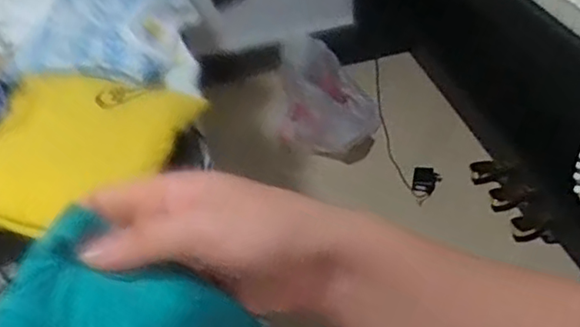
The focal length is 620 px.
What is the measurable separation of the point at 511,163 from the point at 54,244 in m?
1.208

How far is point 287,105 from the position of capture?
1.509 metres

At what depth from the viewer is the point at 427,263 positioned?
35.5cm

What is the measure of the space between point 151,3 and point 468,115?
783 mm

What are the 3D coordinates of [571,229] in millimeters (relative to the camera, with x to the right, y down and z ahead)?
(544, 128, 1218)

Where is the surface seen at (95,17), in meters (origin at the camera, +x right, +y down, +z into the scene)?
(-0.281, -0.211, 0.874)

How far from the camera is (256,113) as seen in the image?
6.184ft

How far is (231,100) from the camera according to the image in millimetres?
1863

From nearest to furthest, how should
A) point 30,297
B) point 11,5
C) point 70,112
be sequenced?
point 30,297, point 70,112, point 11,5

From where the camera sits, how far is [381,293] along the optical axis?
1.103 ft

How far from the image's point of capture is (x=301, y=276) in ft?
1.062

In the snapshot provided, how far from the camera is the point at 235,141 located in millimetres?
2008

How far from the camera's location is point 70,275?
284mm

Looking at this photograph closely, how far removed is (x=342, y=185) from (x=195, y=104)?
76.0 centimetres

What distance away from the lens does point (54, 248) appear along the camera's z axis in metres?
0.288

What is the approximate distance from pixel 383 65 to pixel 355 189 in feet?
1.311

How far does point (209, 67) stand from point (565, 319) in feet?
4.956

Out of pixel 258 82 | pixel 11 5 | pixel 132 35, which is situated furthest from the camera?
pixel 258 82

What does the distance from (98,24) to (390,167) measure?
75.7 centimetres

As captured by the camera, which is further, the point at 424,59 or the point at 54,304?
the point at 424,59

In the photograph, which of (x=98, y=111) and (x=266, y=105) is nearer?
(x=98, y=111)

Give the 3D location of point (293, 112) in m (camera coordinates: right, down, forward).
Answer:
(0.007, -0.122, 1.483)
